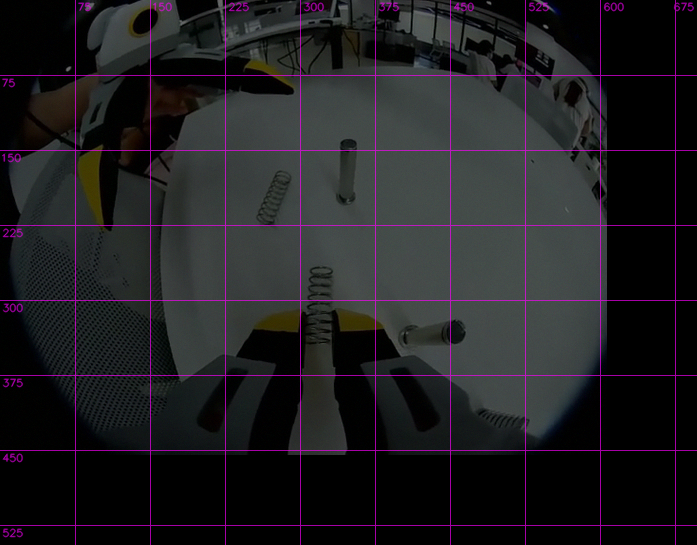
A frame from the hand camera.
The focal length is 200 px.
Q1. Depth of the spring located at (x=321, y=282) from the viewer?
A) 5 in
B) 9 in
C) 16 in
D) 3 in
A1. A)

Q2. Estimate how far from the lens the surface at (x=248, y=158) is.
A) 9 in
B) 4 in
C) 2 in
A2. A)

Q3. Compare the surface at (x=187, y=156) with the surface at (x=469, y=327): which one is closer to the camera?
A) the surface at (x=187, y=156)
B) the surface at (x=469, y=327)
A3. B)

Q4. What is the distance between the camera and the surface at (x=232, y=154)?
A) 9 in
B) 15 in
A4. A)

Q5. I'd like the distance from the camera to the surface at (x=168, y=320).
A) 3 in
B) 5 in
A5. B)

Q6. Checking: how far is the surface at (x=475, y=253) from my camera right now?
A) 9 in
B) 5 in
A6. B)

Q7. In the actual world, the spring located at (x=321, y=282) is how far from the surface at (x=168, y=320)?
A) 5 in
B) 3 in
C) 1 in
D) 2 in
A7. A)

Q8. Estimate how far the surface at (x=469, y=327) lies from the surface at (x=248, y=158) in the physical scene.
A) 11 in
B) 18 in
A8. A)

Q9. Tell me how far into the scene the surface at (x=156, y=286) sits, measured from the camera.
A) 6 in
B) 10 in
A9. A)

